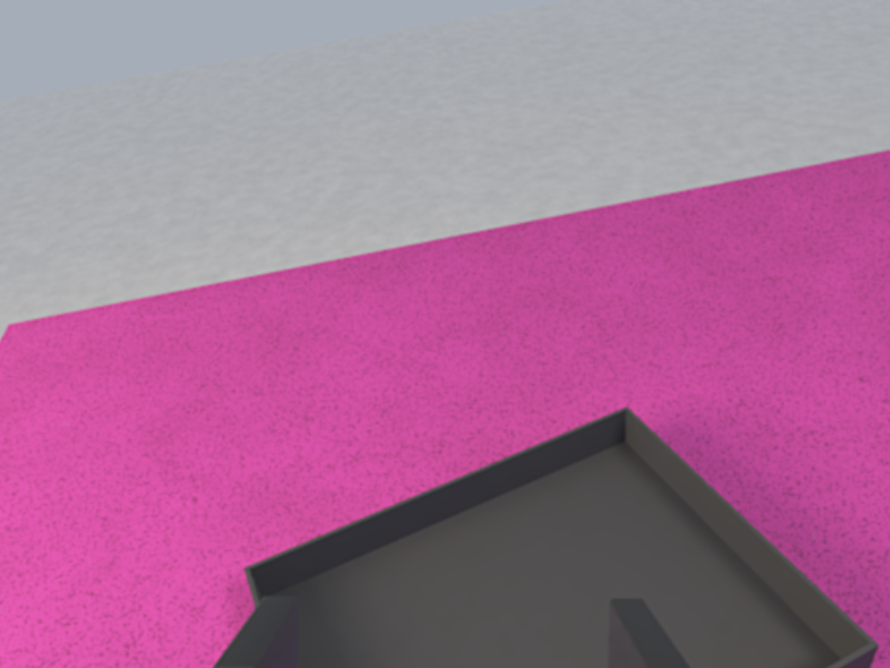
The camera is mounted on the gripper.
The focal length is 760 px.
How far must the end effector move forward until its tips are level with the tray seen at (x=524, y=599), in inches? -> 7.7 in
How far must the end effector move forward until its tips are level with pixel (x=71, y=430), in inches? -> 13.8 in
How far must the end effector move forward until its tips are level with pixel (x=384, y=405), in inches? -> 13.0 in
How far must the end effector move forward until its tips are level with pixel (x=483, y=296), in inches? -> 16.6 in
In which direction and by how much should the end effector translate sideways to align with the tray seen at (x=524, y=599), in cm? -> right: 3.2 cm
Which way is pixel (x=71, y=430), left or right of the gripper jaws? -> left
